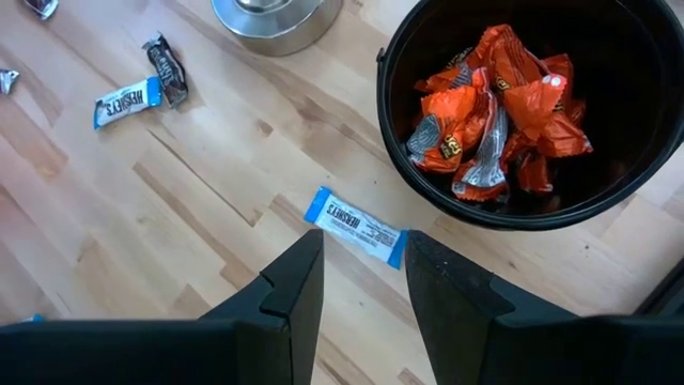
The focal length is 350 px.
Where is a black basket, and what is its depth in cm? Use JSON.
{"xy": [513, 107], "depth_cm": 21.7}
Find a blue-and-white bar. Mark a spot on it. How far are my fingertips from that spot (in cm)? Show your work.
Where the fingertips would meet: at (373, 249), depth ≈ 10.9 cm
Blue-and-white bar: at (355, 227), depth ≈ 29.5 cm
Ahead = object depth - fingertip depth = 29.5 - 10.9 = 18.6 cm
Right of the fingertips ≈ 0.2 cm
Down from the fingertips ≈ 1.3 cm
Distance = √(ahead² + right² + down²) = √(18.6² + 0.2² + 1.3²) = 18.6 cm
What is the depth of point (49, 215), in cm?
39.9
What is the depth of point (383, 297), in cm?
29.8
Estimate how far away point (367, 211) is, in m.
0.31
